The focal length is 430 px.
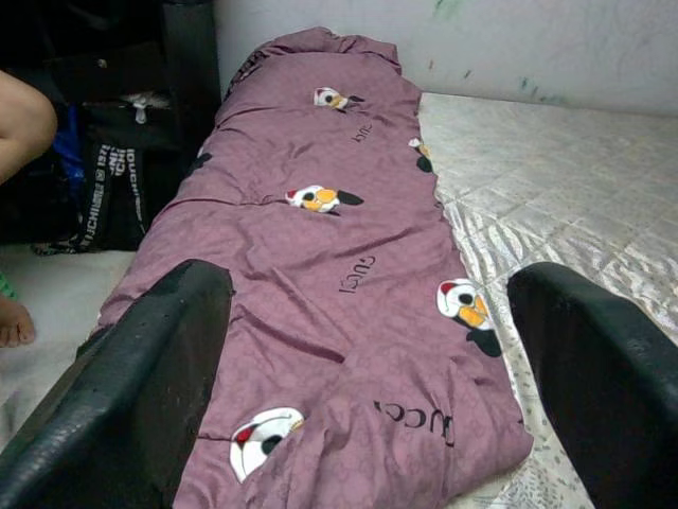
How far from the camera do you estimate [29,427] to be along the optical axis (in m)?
0.052

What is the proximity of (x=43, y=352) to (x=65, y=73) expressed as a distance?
2.181 feet

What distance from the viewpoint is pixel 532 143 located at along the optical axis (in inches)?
44.23

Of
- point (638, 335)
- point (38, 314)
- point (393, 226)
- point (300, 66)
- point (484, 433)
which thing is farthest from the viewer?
point (300, 66)

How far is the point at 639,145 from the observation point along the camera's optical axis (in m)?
1.183

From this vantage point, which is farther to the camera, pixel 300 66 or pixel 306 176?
pixel 300 66

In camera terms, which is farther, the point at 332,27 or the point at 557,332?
the point at 332,27

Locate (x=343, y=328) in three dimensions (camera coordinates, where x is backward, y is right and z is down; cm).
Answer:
(-53.8, 0.4, 9.7)

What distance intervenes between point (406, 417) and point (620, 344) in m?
0.360

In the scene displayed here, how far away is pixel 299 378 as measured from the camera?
0.476 metres

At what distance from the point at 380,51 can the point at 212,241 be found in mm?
909

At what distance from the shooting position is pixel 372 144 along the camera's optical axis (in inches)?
37.73

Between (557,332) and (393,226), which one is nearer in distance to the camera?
(557,332)

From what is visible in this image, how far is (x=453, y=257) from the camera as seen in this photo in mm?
670

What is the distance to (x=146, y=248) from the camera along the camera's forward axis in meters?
0.669

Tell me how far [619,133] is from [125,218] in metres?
1.413

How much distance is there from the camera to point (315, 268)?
623 millimetres

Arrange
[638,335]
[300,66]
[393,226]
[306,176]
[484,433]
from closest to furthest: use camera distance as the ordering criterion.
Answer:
[638,335] < [484,433] < [393,226] < [306,176] < [300,66]

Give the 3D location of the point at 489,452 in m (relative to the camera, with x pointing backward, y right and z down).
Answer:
(-0.398, 0.138, 0.186)

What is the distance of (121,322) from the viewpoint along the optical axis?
69mm

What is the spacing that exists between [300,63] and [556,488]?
1.132 m

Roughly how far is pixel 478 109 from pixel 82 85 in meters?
1.081

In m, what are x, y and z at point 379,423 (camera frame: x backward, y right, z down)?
(-0.377, 0.034, 0.151)
